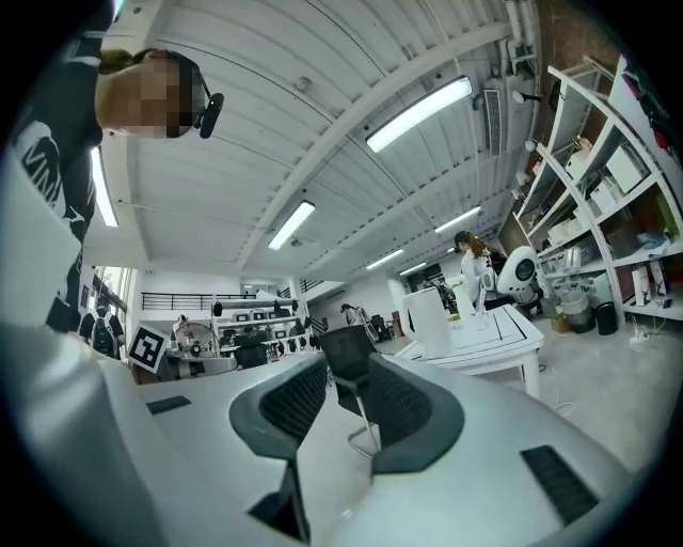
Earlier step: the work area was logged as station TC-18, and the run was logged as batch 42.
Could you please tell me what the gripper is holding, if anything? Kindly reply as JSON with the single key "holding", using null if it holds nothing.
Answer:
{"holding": null}
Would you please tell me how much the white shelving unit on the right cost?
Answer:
I'm afraid I can't tell the shelving unit's price from the photo.
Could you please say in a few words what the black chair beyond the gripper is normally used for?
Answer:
Sitting on.
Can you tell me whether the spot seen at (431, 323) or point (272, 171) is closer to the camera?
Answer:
The spot seen at (431, 323) is nearer the lens.
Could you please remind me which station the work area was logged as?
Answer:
The work area was logged as station TC-18.
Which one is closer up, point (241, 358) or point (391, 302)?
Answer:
Point (241, 358), it seems.
